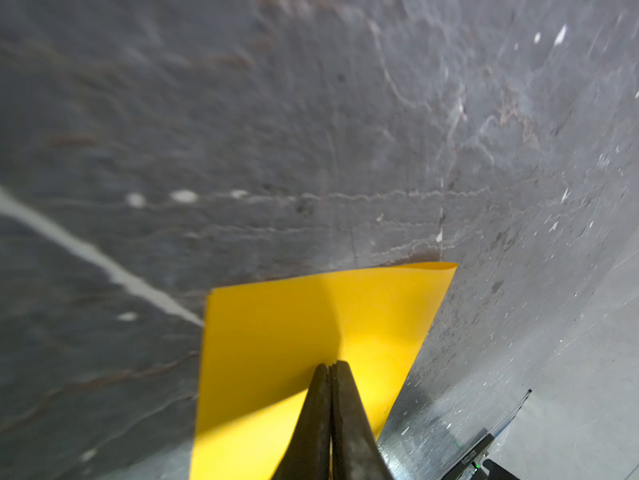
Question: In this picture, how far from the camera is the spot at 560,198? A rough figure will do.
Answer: approximately 16 centimeters

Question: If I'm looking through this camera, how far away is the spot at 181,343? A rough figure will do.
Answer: approximately 6 centimeters

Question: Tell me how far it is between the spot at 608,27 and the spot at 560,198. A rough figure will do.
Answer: approximately 9 centimeters

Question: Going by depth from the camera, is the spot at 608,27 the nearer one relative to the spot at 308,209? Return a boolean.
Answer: false

